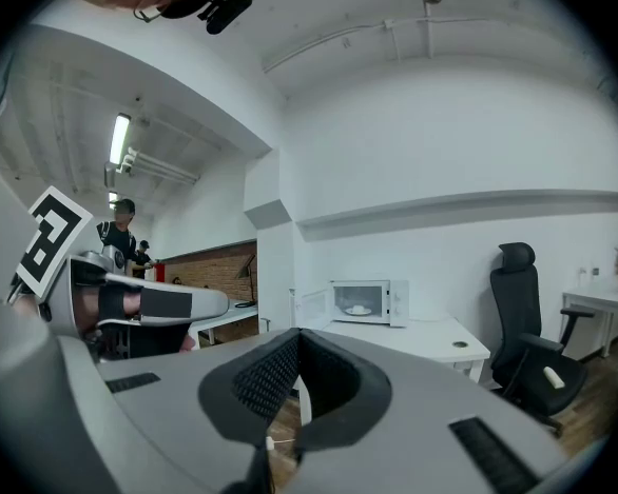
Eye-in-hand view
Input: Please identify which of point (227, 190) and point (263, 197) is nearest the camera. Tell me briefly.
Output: Of point (227, 190) and point (263, 197), the shallower in depth is point (263, 197).
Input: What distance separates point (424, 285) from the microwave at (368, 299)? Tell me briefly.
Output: The direct distance between point (424, 285) and the microwave at (368, 299) works out to 43.2 cm.
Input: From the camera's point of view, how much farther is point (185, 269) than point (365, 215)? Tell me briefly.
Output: The range offset of point (185, 269) beyond point (365, 215) is 132.0 cm.
